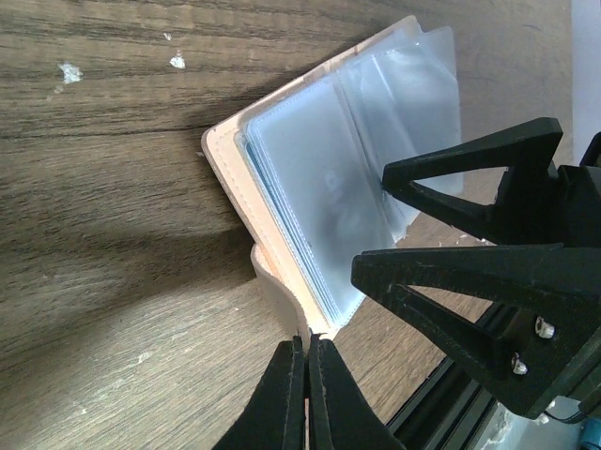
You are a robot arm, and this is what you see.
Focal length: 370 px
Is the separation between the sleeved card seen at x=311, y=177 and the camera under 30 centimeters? Yes
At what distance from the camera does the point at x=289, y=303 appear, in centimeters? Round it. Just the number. 11
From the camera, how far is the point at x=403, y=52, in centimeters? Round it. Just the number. 21
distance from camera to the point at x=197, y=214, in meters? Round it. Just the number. 0.13
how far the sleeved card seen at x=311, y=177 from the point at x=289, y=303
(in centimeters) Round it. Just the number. 6
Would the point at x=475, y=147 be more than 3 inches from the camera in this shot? Yes
